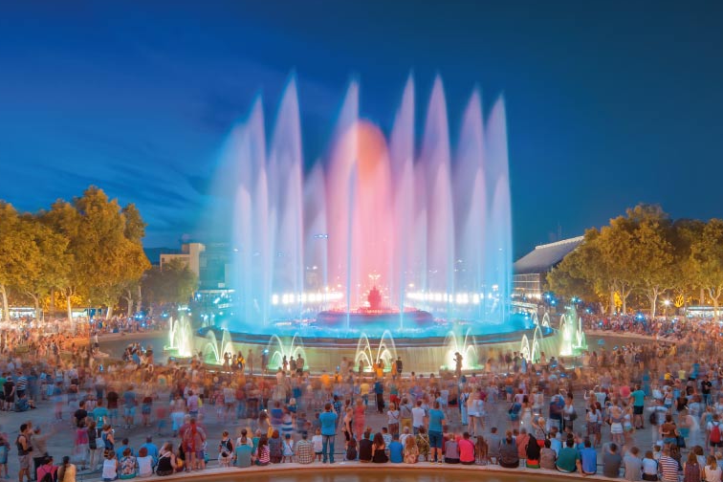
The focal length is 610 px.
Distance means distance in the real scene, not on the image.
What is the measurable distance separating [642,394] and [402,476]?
10390mm

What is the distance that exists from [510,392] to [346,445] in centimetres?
904

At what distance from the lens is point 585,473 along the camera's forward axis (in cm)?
1424

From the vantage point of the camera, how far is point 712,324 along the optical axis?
52.0 meters

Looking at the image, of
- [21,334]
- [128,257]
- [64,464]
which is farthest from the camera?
[128,257]

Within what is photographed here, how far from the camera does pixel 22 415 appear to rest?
22.7m

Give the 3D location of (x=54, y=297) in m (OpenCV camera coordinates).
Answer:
(-34.12, 6.35, 67.91)

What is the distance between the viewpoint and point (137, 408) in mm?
21946

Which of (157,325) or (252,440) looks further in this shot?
(157,325)

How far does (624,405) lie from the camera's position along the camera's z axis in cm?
2084

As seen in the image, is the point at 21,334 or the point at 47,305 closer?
the point at 21,334

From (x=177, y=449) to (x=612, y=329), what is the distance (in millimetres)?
47298

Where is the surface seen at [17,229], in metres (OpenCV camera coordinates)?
(-32.34, -1.10, 57.59)

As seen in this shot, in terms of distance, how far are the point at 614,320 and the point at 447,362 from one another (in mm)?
33714

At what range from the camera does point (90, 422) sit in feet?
56.3

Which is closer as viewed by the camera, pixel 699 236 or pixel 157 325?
pixel 157 325

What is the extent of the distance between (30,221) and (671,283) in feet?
237

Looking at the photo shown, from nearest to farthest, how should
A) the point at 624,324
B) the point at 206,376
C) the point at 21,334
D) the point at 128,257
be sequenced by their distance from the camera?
the point at 206,376 → the point at 21,334 → the point at 624,324 → the point at 128,257

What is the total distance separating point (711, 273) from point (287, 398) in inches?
2413

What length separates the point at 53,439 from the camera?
62.6 ft

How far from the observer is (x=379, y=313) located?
142ft

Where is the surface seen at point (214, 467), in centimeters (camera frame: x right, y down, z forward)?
(-367, 568, 1528)

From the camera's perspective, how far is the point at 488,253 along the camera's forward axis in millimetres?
56009
